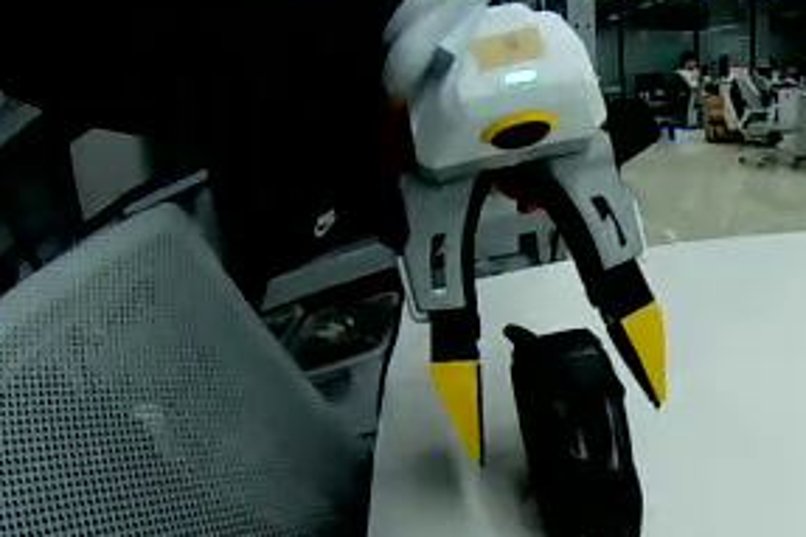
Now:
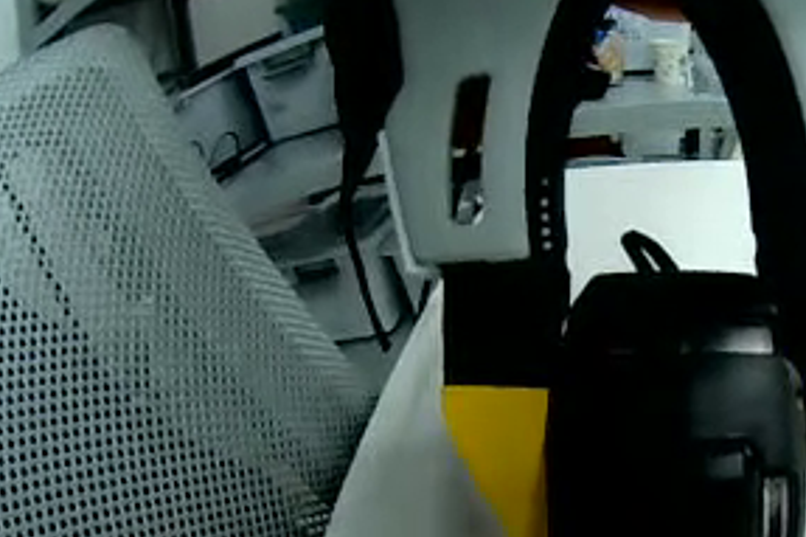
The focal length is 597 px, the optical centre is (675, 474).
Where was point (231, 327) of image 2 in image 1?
[281, 405]
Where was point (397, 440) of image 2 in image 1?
[394, 466]
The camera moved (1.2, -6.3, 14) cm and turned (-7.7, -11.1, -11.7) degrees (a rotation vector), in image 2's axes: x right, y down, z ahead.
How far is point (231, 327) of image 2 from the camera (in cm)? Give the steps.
Same point in image 1: (281, 405)
Lens distortion: too large to triangulate
Depth by eye: about 16.6 cm
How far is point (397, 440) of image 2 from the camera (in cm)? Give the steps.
Same point in image 1: (394, 466)
Lens distortion: too large to triangulate
Depth by eye: about 20.6 cm
